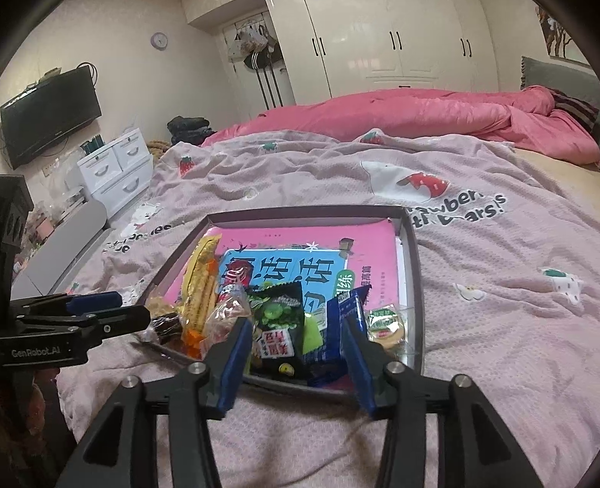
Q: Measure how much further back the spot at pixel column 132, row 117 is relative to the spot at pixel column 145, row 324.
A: 125.7 cm
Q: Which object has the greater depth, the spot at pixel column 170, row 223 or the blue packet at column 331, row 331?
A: the spot at pixel column 170, row 223
